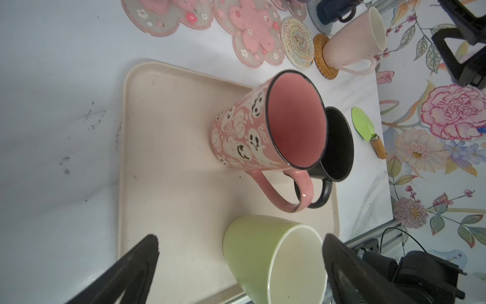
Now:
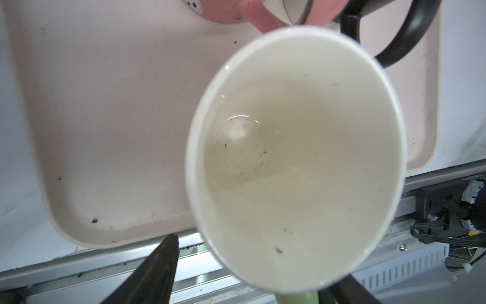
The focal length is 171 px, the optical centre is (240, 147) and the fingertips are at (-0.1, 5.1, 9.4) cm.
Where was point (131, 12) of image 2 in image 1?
[187, 163]
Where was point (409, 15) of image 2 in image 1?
[323, 188]
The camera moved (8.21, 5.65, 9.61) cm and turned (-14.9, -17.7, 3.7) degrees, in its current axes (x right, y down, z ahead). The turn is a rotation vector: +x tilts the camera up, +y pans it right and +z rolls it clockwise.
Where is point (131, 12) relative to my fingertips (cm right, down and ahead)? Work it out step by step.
In image 1: (187, 163)
Lens distortion: small
With the camera's turn undone = (187, 163) rotated by (14.9, 17.7, -3.7) degrees = (241, 120)
Shift in x = 241 - 131 = 110 px
Pixels from centre = 241 - 240 = 1 px
Depth = (focal length * move right - pixels from centre * move ahead) / shift = (171 * 8.21 - 1 * 9.61) / 110 = (1403.91 - 9.61) / 110 = 1394.3 / 110 = 12.7 cm
Right of the camera: about -8.2 cm
Down from the camera: about -9.5 cm
Offset = (right, down, depth) - fingertips = (-8.2, -9.5, 12.7) - (-0.1, 5.1, 9.4) = (-8.1, -14.6, 3.3) cm
Between the fingers? no
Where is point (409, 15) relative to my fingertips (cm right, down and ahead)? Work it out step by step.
In image 1: (323, 188)
Lens distortion: small, but non-square pixels can throw off triangulation
Estimated depth: about 8.8 cm
Right of the camera: about 8.8 cm
Down from the camera: about -6.4 cm
Offset = (right, down, depth) - fingertips = (8.8, -6.4, 8.8) - (-0.1, 5.1, 9.4) = (8.9, -11.5, -0.6) cm
Between the fingers? no
